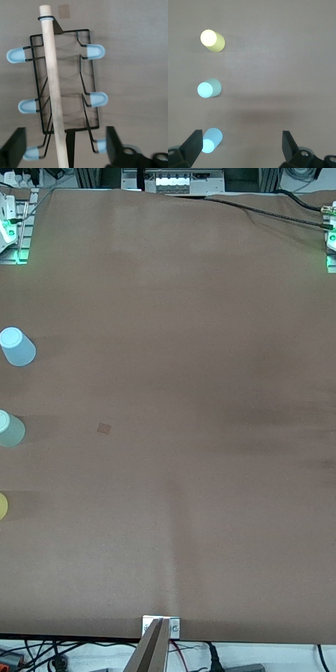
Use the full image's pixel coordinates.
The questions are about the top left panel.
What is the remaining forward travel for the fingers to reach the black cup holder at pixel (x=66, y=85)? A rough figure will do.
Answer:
About 222mm along the axis.
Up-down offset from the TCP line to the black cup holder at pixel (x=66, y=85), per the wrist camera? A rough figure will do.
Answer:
Move 6mm up.
